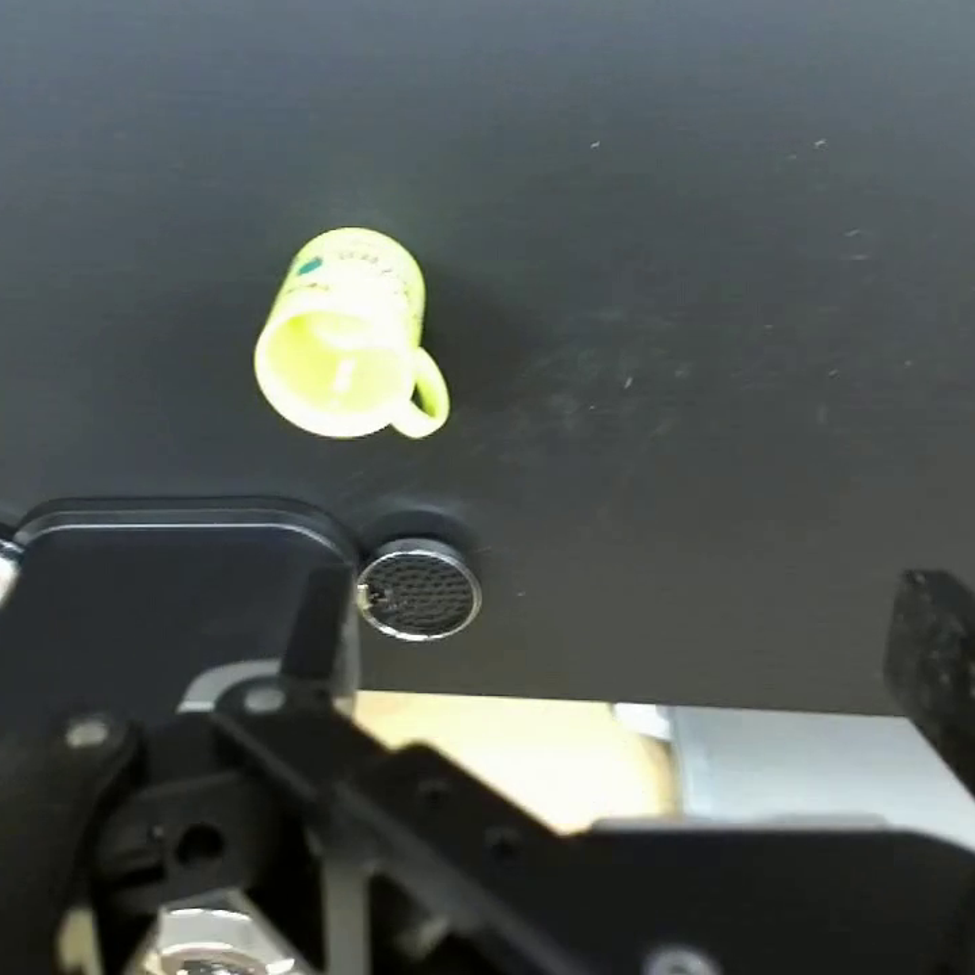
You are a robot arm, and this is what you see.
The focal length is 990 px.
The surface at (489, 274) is 0.000 meters above the table.
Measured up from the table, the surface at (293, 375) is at 0.077 meters.
